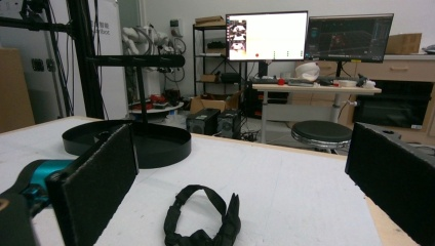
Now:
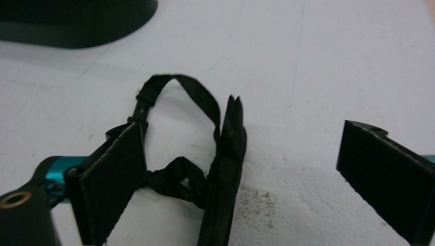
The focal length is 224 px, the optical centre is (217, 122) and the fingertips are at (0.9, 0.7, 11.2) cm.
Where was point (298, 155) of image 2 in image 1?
[271, 239]
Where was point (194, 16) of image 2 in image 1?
[213, 159]
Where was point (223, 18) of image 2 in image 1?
[231, 163]
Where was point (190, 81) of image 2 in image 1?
[210, 190]
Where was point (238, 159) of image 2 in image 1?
[235, 227]
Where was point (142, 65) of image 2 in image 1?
[178, 181]
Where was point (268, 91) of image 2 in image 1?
[255, 204]
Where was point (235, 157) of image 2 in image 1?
[233, 225]
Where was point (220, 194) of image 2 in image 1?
[224, 239]
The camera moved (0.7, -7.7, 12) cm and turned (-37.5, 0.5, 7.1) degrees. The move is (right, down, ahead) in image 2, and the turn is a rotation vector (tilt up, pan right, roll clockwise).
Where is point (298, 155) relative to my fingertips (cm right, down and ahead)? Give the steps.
In image 1: (271, 239)
Lens distortion: small
Corrected for the turn = (271, 239) rotated by (37.5, -0.5, -7.1) degrees = (268, 76)
Disparity in y = 76 - 155 = -79 px
Pixels from centre = 76 - 122 = -46 px
Depth = (focal length * move down - pixels from centre * move ahead) / disparity = (224 * (-7.7) - (-46) * 12) / (-79) = (-1724.8 - (-552)) / (-79) = -1172.8 / (-79) = 14.8 cm
Right of the camera = (x - centre x) * depth / focal length = (298 - 217) * 14.8 / 224 = 5.4 cm
Down from the camera = (y - centre y) * depth / focal length = (155 - 122) * 14.8 / 224 = 2.2 cm
From the fingertips = (right, down, depth) - fingertips = (5.4, 2.2, 14.8) - (0.9, 0.7, 11.2) = (4.5, 1.5, 3.6) cm
Between the fingers? no
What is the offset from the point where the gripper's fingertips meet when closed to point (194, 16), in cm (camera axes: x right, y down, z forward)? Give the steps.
In image 1: (213, 159)
Lens distortion: small, but the point shifts too little to triangulate reliably
Estimated depth ≈ 26.7 cm
Right of the camera = (x - centre x) * depth / focal length = (194 - 217) * 26.7 / 224 = -2.7 cm
Down from the camera = (y - centre y) * depth / focal length = (16 - 122) * 26.7 / 224 = -12.6 cm
From the fingertips = (right, down, depth) - fingertips = (-2.7, -12.6, 26.7) - (0.9, 0.7, 11.2) = (-3.6, -13.3, 15.5) cm
Between the fingers? no
